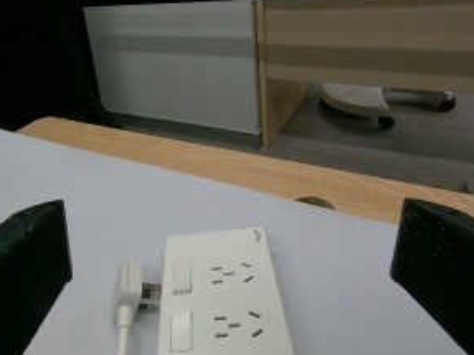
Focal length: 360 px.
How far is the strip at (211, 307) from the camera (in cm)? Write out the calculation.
Physical size ~ 8.5 cm
Edges: (161, 307), (283, 307)
Size in pixels = 283 - 161 = 122 px
Depth = focal length * physical size / size in pixels = 360 * 8.5 / 122 = 25.1 cm
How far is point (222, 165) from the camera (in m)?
0.477
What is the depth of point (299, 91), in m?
1.932
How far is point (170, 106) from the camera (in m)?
1.754
